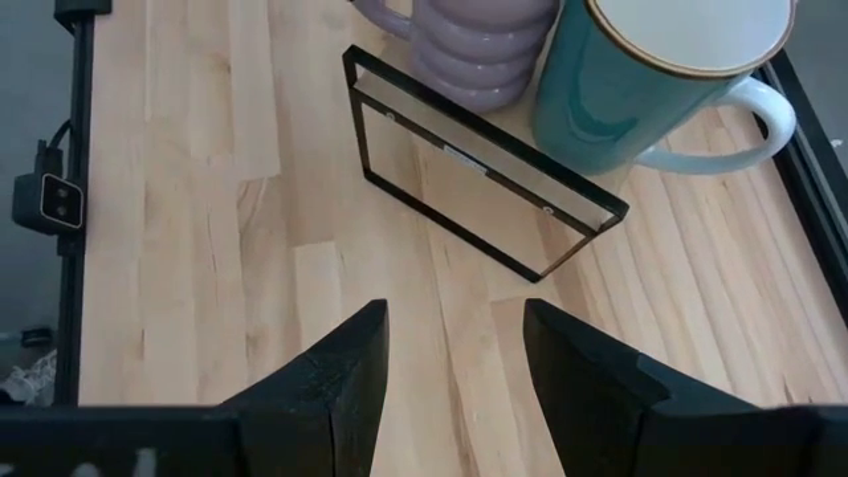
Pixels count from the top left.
(1) Which way and how far, on each of its three axes, should the hand travel to reach the light blue mug?
A) right: 8.8 centimeters, then up: 6.5 centimeters, then forward: 10.0 centimeters
B) left: 8.8 centimeters, then up: 6.5 centimeters, then forward: 10.0 centimeters
C) left: 8.8 centimeters, then down: 6.5 centimeters, then forward: 10.0 centimeters
D) right: 8.8 centimeters, then down: 6.5 centimeters, then forward: 10.0 centimeters
Solution: A) right: 8.8 centimeters, then up: 6.5 centimeters, then forward: 10.0 centimeters
